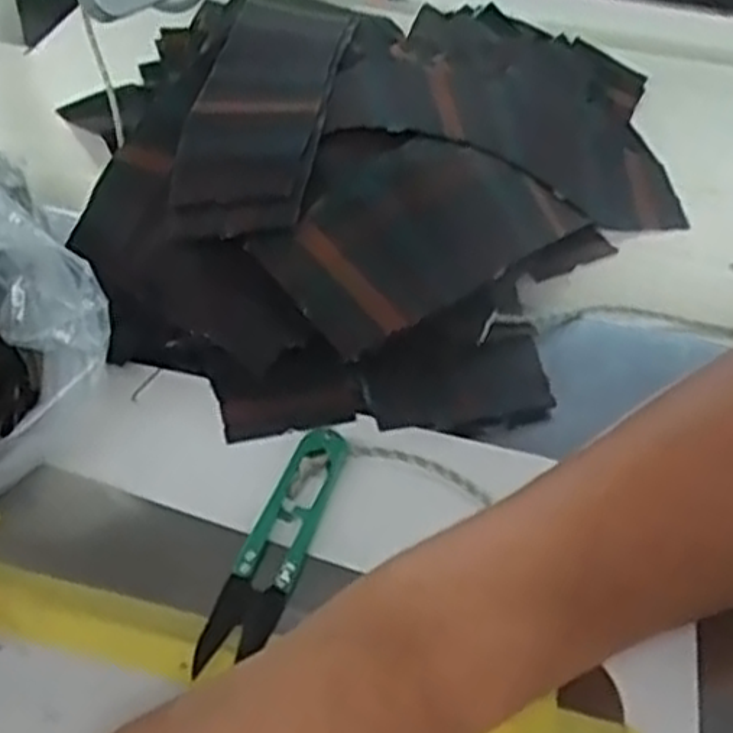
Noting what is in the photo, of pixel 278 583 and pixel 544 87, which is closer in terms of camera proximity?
pixel 278 583

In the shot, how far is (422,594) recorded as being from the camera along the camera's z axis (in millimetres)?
282

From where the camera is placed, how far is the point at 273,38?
1.636 ft

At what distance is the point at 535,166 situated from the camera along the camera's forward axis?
47.7 centimetres

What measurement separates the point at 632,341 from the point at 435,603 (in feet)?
0.621

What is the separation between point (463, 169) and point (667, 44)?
31.5cm

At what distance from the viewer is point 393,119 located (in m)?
0.433

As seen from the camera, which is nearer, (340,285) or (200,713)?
(200,713)

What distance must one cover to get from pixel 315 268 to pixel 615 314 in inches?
5.83

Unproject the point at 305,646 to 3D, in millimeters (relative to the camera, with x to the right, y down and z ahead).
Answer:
(-17, 80, 278)

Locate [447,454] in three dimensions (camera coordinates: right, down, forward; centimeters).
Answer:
(3.2, 3.5, 38.6)

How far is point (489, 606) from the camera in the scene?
0.279m

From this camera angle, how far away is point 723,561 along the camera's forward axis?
295 mm

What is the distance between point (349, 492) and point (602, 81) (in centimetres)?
33.2

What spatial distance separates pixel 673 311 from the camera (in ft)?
1.539

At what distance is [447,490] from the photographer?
0.377m

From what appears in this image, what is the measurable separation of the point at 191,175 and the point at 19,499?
15.1 cm

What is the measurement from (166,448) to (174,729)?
14.1 cm

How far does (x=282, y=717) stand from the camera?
265mm

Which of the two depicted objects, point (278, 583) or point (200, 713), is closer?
point (200, 713)

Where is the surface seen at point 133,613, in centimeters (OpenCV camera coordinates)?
(-7.9, 8.4, 33.4)

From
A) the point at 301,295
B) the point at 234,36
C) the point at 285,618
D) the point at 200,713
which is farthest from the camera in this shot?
the point at 234,36

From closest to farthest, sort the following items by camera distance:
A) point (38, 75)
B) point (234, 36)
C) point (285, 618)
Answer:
point (285, 618)
point (234, 36)
point (38, 75)
